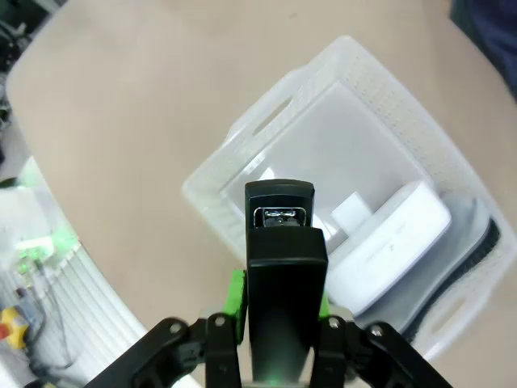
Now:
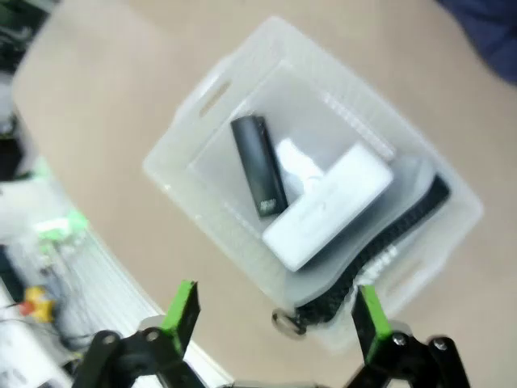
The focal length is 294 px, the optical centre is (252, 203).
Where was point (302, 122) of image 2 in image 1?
[356, 147]
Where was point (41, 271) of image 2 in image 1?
[17, 292]
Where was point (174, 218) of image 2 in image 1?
[194, 246]
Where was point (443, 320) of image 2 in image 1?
[478, 352]
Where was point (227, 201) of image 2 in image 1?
hidden
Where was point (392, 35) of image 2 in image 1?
[444, 68]
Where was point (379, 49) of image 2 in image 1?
[433, 80]
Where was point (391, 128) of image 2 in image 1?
[444, 161]
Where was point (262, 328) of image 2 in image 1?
hidden
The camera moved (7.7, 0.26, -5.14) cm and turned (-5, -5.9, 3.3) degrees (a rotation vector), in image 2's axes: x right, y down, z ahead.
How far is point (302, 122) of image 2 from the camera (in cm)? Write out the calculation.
In image 1: (356, 147)
Lens distortion: too large to triangulate
Estimated depth ≈ 32.6 cm
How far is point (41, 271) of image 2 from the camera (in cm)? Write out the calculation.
In image 1: (17, 292)
Lens distortion: too large to triangulate
Estimated depth ≈ 56.5 cm
